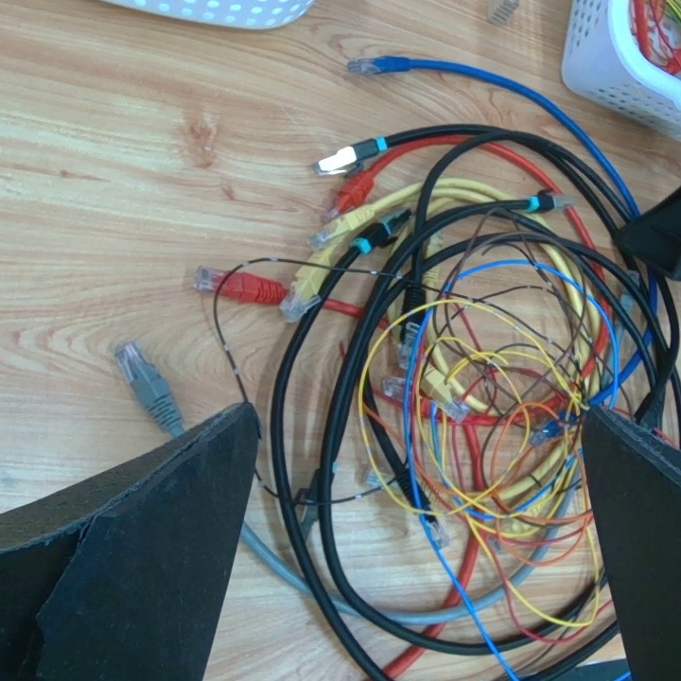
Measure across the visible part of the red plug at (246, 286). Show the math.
Real size: about 4.6 cm
Edges: (194, 276), (286, 295)
Size in the image = sqrt((286 - 194)^2 + (295 - 276)^2) = 94 px
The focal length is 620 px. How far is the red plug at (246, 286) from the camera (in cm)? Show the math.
Depth = focal length * real size / size in the image = 620 * 4.6 / 94 = 30.3 cm
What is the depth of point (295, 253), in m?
0.335
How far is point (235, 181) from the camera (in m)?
0.328
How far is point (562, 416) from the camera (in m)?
0.386
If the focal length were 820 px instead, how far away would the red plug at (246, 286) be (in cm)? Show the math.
Depth = focal length * real size / size in the image = 820 * 4.6 / 94 = 40.1 cm
